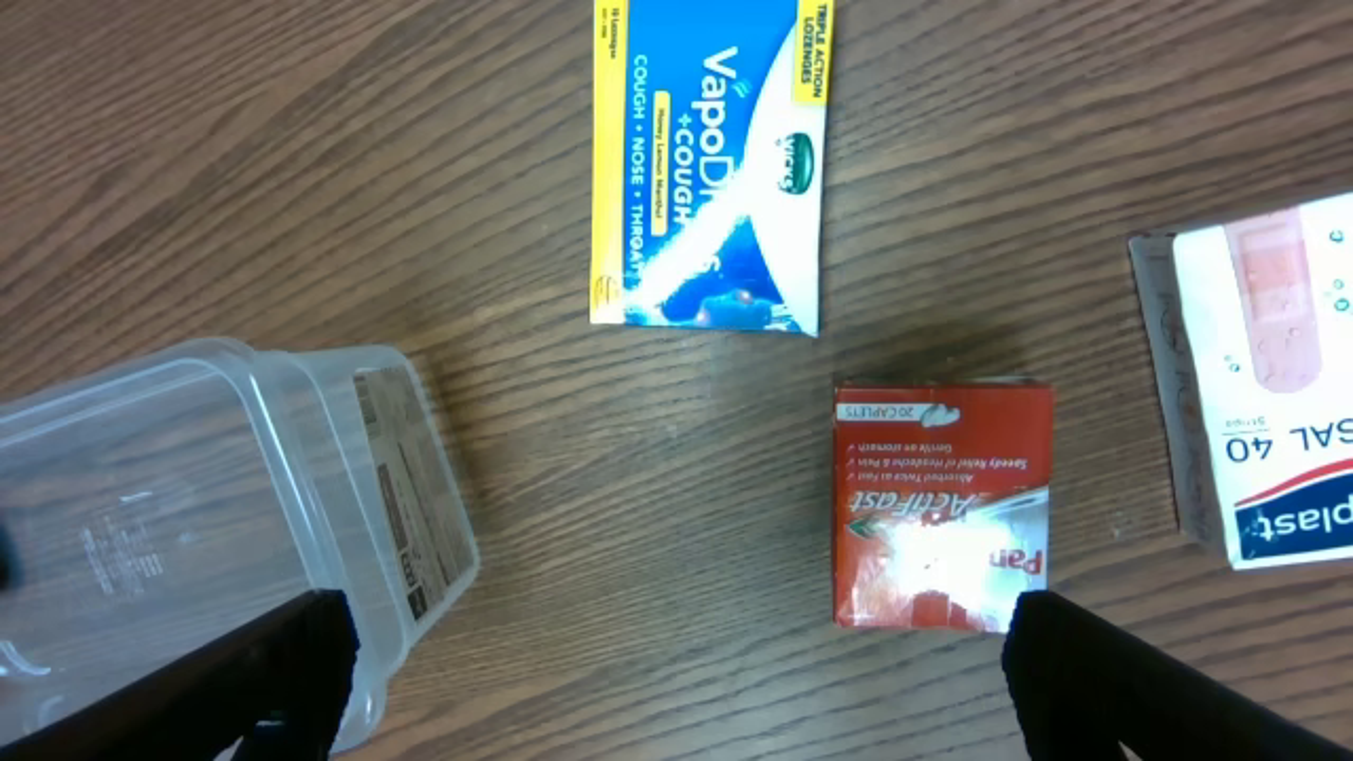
Is the red box located at (941, 444) over 100 mm across?
=> No
From the camera's view, to reach the white box located at (1242, 282), which way must the red box located at (941, 444) travel horizontally?
=> right
Which way does the white box located at (1242, 282) have to go in the picture to reach the red box located at (941, 444)? Up or down?
=> down
